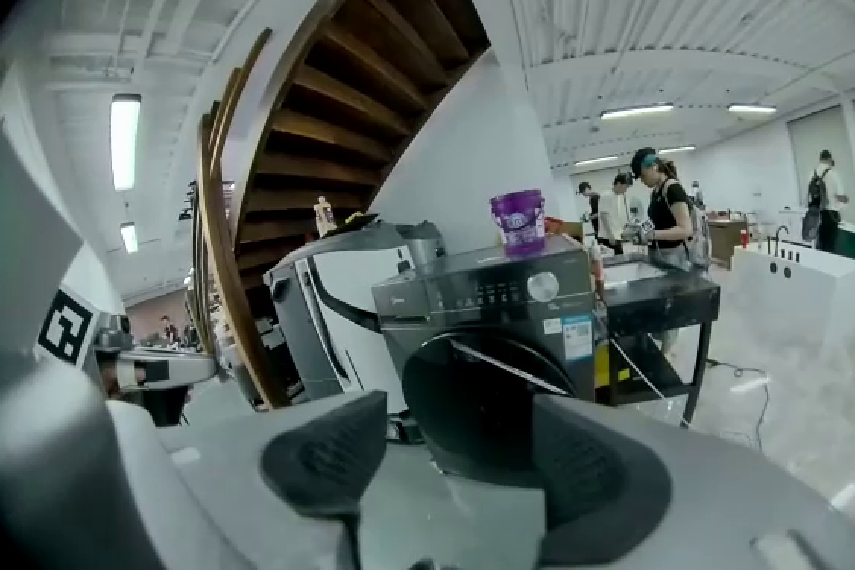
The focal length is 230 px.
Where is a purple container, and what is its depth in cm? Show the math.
Position in the image: (517, 219)
Edge pixels: (497, 226), (544, 220)
Span in the image = √((544 - 497)² + (226 - 220)²) = 47 px
Actual span ≈ 14.0 cm
Distance from the camera = focal length · actual span / span in the image = 230 · 14.0 / 47 = 68.5 cm
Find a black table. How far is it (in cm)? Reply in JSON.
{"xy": [664, 303], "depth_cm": 70.3}
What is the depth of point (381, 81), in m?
1.186
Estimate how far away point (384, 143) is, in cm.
180.7
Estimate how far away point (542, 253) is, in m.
0.499
